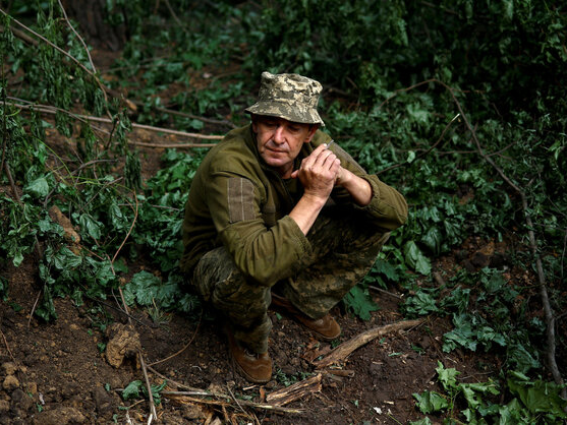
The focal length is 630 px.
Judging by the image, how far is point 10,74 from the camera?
5.67m

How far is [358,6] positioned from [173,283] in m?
3.26

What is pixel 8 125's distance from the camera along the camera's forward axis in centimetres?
302

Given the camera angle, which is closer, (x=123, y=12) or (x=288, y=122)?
(x=288, y=122)

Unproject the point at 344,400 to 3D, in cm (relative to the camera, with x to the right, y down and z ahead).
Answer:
(33, 101, 346)

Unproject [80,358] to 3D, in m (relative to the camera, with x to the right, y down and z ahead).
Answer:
(-1.02, 0.74, 3.13)

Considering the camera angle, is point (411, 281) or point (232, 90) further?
point (232, 90)

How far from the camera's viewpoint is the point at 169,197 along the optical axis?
429cm

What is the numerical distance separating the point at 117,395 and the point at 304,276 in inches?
48.9

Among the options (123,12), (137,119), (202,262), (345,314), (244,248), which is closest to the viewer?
(244,248)

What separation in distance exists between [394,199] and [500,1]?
2544 millimetres

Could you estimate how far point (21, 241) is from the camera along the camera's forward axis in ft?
9.76

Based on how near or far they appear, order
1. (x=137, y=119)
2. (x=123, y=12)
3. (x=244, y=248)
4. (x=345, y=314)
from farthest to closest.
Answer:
(x=123, y=12)
(x=137, y=119)
(x=345, y=314)
(x=244, y=248)

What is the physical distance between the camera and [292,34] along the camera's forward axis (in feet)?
18.8

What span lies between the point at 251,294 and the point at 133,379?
2.58 feet

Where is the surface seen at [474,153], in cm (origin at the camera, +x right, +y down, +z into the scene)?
(145, -46, 500)

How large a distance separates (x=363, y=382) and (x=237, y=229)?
1.33m

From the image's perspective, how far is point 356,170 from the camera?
3.41m

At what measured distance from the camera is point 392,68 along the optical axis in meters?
5.72

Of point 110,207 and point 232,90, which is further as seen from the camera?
point 232,90

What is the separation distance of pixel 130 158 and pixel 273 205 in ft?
3.97

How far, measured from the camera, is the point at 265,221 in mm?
3207

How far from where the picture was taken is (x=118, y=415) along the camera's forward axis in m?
2.94
